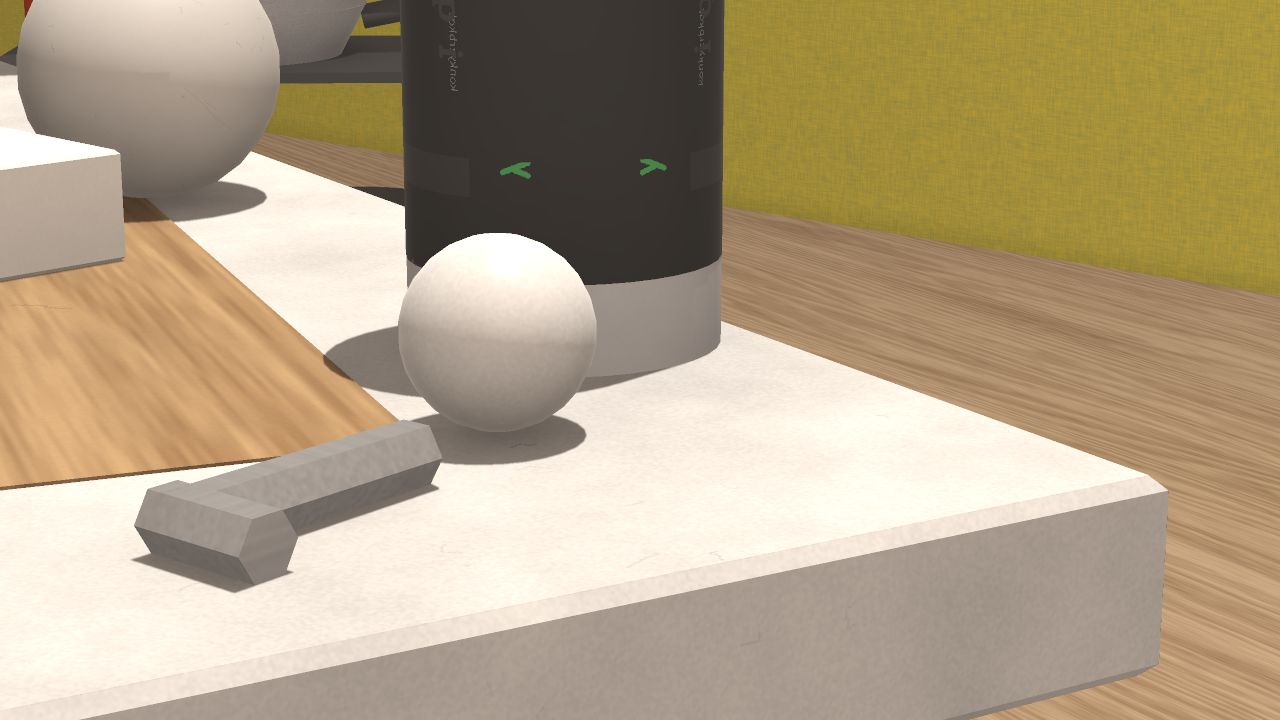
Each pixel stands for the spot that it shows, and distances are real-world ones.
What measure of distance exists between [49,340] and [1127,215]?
335.6 cm

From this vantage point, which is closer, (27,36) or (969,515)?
(969,515)

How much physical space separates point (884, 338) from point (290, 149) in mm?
1894

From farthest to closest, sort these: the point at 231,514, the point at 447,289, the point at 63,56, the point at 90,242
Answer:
the point at 63,56 → the point at 90,242 → the point at 447,289 → the point at 231,514

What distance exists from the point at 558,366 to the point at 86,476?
0.067 m

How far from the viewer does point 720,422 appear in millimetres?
353

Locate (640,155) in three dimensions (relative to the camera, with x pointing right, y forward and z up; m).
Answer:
(0.000, 0.373, 0.032)

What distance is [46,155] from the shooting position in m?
0.451

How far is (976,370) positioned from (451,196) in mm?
2732

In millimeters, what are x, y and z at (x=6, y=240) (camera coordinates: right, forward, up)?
(-118, 443, 22)

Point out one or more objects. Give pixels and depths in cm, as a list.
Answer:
- hex key (293, 486): 30.1 cm

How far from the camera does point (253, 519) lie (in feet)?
0.926

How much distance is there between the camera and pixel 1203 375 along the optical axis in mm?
3046

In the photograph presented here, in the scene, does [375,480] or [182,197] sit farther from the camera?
[182,197]

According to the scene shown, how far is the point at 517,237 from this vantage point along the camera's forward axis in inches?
13.43

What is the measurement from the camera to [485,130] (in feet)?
1.218

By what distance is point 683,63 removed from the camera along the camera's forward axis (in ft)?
1.230

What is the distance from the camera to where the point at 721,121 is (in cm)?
39.1
